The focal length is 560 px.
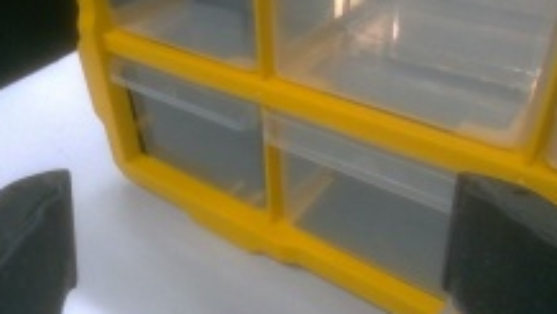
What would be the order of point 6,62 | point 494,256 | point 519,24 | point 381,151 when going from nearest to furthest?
point 494,256 < point 519,24 < point 381,151 < point 6,62

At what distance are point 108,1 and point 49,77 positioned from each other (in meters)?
0.248

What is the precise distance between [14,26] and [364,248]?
41.7cm

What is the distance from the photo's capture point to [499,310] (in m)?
0.090

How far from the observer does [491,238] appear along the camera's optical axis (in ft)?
0.301

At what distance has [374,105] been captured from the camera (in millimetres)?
245

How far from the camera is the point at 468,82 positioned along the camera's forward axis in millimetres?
216

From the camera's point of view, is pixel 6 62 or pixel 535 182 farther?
pixel 6 62

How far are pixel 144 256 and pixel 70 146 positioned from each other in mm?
147

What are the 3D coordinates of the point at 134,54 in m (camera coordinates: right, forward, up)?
(-0.085, 0.319, 0.060)

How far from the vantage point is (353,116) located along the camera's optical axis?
246 mm

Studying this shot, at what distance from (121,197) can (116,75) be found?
9.5cm

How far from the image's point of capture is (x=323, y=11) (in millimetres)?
238

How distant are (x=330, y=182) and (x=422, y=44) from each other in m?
0.093

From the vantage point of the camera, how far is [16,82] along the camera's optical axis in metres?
0.527

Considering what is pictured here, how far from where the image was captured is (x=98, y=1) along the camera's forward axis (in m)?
0.318

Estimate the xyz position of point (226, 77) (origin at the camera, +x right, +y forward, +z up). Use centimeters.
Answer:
(-2.7, 28.2, 4.0)

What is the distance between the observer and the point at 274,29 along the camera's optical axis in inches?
10.07

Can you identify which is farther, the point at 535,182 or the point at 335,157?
the point at 335,157

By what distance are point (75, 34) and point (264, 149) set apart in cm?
37.5

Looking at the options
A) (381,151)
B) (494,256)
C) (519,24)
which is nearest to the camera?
(494,256)

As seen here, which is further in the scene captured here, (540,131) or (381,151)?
(381,151)

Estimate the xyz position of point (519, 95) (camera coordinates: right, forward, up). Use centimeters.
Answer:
(8.3, 20.6, 2.1)
